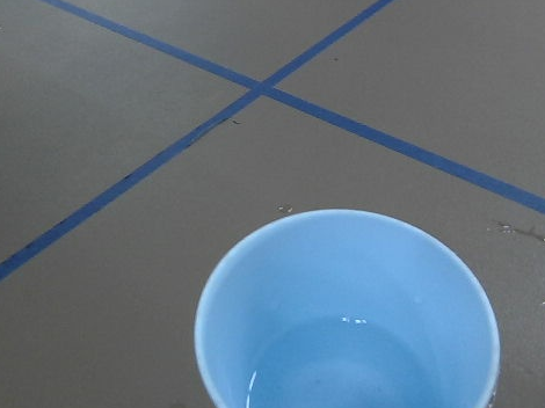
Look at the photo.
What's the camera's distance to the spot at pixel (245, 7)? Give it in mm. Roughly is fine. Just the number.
452
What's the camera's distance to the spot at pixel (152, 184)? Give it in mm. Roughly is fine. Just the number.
306
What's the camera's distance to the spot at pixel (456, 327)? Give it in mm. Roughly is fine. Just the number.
152
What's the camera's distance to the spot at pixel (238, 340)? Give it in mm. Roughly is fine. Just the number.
176
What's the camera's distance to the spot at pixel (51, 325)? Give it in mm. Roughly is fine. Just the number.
244
